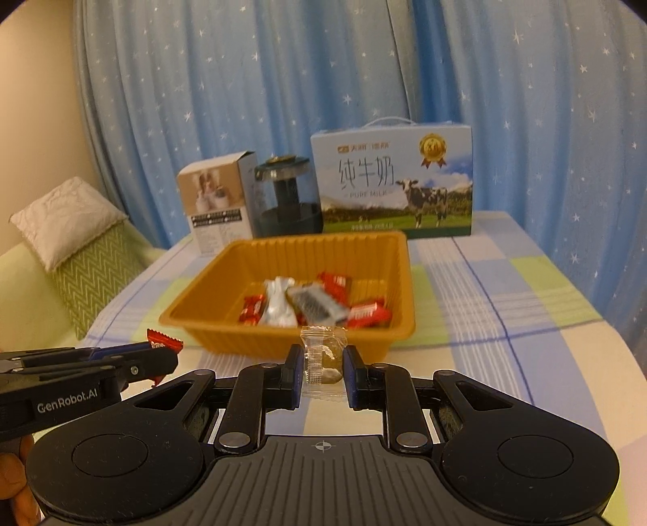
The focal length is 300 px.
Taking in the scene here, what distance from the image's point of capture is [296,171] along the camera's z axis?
50.2 centimetres

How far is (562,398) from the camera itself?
0.687 ft

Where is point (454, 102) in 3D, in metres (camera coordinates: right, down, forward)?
(0.300, -0.402, 0.555)

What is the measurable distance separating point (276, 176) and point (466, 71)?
0.459 meters

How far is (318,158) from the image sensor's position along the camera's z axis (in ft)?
1.564

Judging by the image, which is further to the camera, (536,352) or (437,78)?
(437,78)

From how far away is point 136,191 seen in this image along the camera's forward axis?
1175 millimetres

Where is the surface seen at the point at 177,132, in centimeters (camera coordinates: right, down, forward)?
(-51.6, -52.4, 89.3)

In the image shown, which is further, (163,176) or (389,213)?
(163,176)

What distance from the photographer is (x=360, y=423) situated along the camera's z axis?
0.249m

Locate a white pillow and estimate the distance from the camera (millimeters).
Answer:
[66, 216], 852 millimeters

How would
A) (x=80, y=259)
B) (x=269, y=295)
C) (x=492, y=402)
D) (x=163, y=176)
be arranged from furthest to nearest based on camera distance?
(x=163, y=176)
(x=80, y=259)
(x=269, y=295)
(x=492, y=402)

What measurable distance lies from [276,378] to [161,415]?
0.042m

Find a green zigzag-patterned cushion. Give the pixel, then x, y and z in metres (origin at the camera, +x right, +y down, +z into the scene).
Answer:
(86, 279), at (-0.913, -0.002, 0.909)

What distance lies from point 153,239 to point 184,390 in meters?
1.484

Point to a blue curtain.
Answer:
(250, 100)

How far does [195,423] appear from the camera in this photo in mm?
67

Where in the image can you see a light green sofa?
(24, 283)

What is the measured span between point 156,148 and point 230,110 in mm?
453

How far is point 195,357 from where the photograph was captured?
346 millimetres

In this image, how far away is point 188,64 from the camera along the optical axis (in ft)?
2.414
